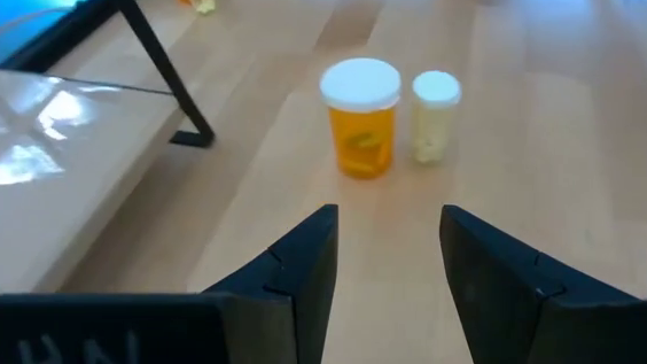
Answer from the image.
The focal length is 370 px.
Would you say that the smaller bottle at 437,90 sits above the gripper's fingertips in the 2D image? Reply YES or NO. YES.
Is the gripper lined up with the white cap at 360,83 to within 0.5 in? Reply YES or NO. NO.
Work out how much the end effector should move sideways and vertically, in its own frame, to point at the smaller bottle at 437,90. It's 3.6 cm to the right and 2.2 cm up in the gripper's frame.
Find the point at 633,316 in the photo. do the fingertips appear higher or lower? The fingertips are higher in the photo.
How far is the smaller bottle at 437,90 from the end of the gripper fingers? It measures 12.3 cm.
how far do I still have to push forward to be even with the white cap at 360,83 11.1 cm from the fingertips.
